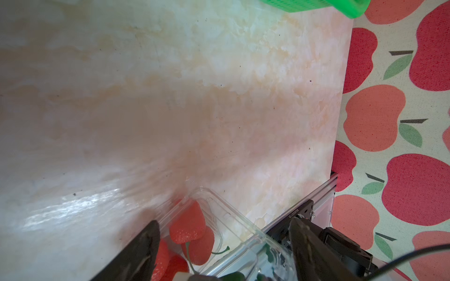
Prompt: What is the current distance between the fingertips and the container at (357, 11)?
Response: approx. 25.9 cm

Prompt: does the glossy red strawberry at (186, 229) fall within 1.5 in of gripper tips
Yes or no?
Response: no

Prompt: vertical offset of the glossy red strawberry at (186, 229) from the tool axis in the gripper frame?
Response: 7.3 cm down

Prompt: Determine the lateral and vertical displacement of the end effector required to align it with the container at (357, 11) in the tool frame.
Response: 15.6 cm right / 12.9 cm up

